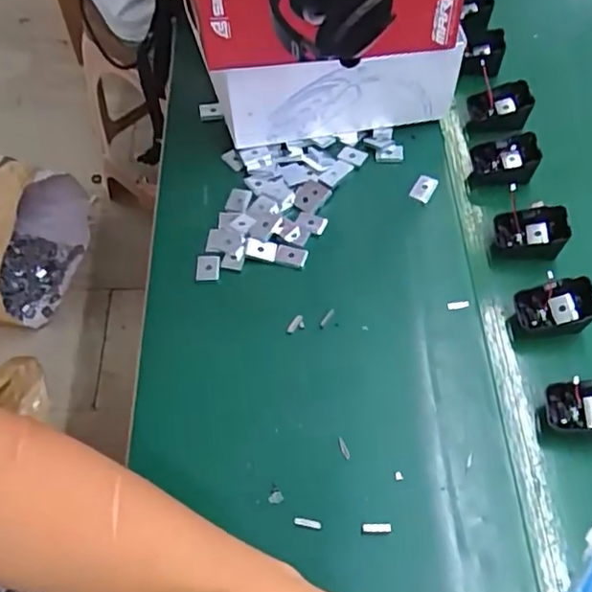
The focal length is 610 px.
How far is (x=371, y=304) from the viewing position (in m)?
0.547

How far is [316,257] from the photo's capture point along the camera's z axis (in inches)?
23.16

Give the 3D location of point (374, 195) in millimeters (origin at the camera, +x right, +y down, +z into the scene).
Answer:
(80, -100, 624)

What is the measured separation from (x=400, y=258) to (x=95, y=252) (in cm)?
107.5

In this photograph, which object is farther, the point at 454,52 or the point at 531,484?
the point at 454,52

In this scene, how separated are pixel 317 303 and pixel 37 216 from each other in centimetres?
114.2

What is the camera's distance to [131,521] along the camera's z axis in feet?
1.236

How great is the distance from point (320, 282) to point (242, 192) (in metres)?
0.129

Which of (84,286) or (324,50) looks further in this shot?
(84,286)

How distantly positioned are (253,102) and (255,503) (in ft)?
1.199

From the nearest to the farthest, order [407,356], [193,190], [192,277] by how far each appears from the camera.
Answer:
[407,356] → [192,277] → [193,190]

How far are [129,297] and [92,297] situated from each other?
91 mm

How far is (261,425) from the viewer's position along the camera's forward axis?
497 mm

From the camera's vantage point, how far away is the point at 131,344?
1.365 m

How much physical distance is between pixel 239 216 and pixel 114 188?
1009 mm

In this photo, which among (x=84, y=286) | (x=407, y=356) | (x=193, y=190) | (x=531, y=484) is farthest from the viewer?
(x=84, y=286)

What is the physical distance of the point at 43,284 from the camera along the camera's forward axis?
1419 mm

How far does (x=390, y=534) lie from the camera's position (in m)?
0.432

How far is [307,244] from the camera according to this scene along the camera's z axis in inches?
23.42

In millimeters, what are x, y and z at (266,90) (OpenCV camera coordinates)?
(-24, -188, 589)

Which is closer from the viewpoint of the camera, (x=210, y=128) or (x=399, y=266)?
(x=399, y=266)

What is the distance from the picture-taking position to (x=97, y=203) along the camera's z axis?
1.532 meters

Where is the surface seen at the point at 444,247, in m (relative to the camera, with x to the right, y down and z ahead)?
(0.142, -0.046, 0.578)
